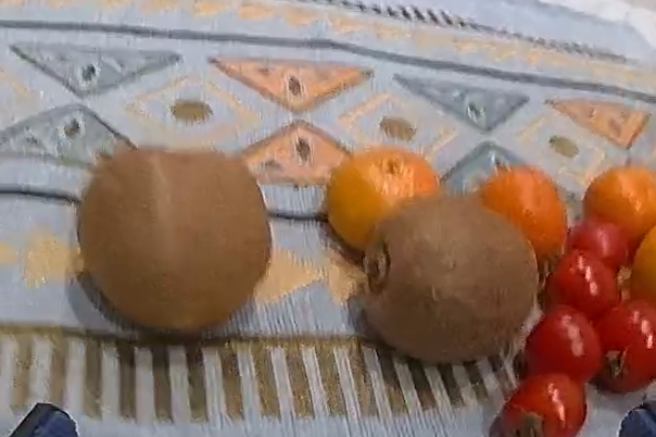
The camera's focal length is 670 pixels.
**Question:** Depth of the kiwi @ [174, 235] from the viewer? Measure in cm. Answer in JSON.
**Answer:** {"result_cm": 18.3}

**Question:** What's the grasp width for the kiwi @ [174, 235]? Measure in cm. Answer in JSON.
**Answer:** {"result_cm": 5.8}

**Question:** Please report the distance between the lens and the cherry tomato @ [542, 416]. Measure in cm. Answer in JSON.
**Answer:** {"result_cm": 19.2}

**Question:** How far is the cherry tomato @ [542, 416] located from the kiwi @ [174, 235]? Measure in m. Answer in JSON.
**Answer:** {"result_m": 0.121}

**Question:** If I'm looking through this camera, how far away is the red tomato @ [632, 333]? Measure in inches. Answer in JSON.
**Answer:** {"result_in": 8.9}

